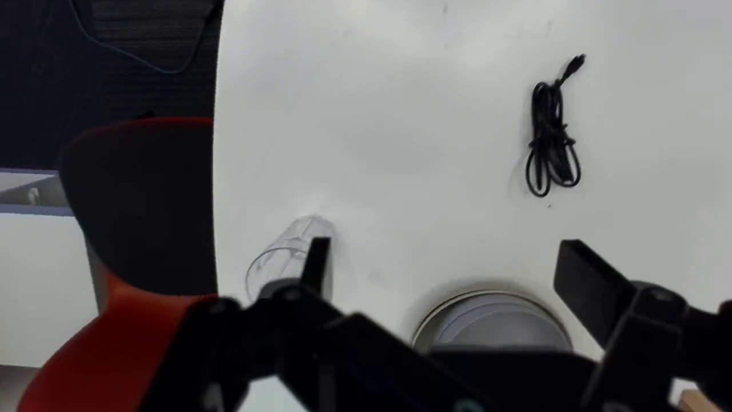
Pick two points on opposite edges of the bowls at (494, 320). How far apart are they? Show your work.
Real size ≈ 18.2 cm
Endpoints: (423, 319), (559, 321)
Size in pixels = √((559 - 423)² + (321 - 319)²) = 136 px
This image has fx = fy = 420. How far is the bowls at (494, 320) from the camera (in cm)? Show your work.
Distance = focal length · real size / size in pixels = 420 · 18.2 / 136 = 56.2 cm
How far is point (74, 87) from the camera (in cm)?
146.0
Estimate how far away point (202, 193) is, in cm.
90.7
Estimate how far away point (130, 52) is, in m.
1.407
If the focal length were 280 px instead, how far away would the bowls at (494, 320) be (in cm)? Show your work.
Distance = focal length · real size / size in pixels = 280 · 18.2 / 136 = 37.5 cm
